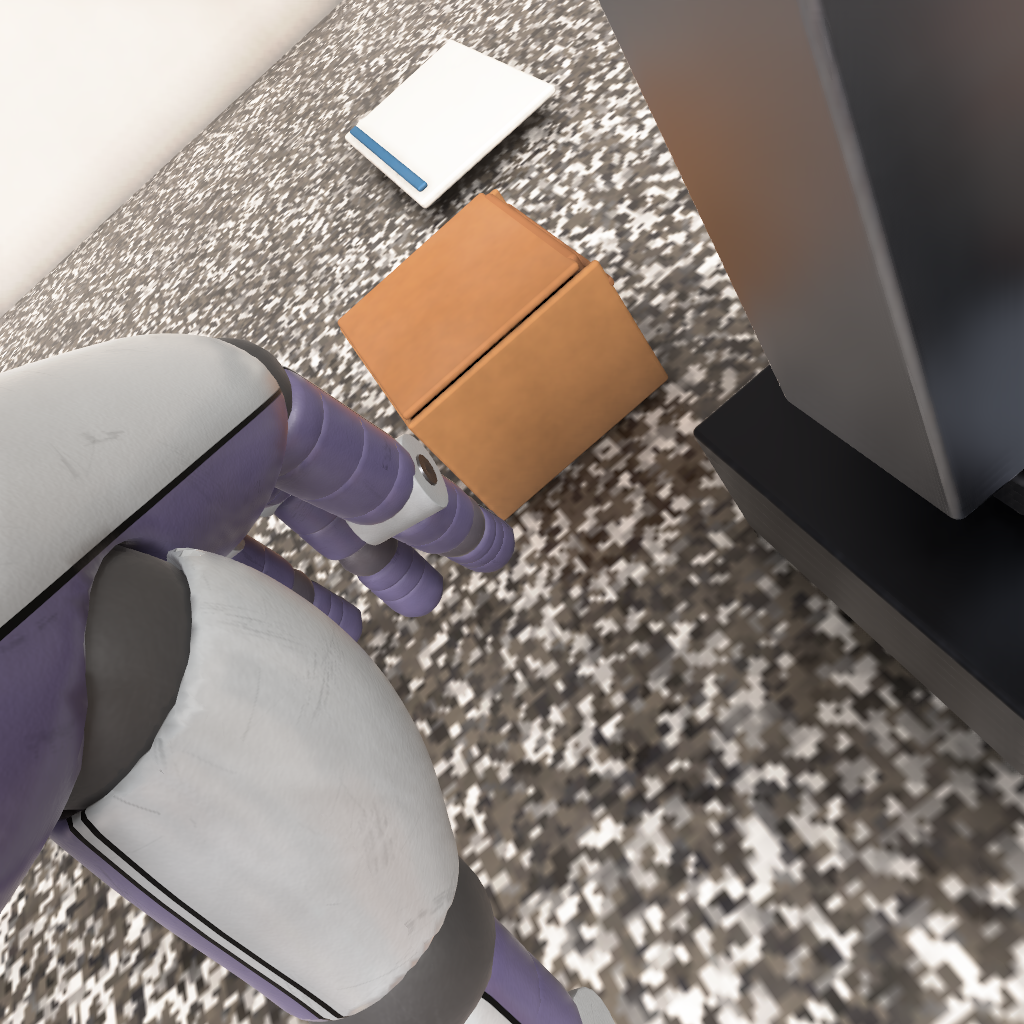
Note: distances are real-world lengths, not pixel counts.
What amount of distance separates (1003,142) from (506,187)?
36.2 centimetres

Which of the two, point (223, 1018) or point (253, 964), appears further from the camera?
point (223, 1018)

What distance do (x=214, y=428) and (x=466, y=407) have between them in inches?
7.26

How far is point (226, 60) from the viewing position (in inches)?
29.33

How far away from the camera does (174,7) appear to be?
0.71 meters

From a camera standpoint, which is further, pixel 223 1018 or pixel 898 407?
pixel 223 1018

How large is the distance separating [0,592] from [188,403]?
0.134 ft

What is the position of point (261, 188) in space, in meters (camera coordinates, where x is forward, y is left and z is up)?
(0.621, 0.177, 0.229)

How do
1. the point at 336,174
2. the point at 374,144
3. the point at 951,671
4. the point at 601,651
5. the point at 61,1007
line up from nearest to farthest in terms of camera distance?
the point at 951,671
the point at 601,651
the point at 61,1007
the point at 374,144
the point at 336,174

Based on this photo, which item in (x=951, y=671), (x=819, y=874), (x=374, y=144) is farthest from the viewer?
(x=374, y=144)

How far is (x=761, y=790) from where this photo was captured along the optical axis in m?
0.22

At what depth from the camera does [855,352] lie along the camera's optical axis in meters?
0.14

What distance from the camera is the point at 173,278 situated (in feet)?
2.02

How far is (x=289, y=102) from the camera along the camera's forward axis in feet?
2.25

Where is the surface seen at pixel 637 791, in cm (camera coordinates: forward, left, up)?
(24.0, -3.4, -7.7)

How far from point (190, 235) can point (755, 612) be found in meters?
0.55

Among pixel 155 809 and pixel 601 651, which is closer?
pixel 155 809

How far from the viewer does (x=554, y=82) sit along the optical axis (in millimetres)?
480

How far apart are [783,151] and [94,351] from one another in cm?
9.0

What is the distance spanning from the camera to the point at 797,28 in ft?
0.30

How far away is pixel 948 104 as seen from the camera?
0.340 ft

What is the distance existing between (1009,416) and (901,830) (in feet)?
0.35

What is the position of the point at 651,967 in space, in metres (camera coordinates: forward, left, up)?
(0.215, -0.034, -0.111)
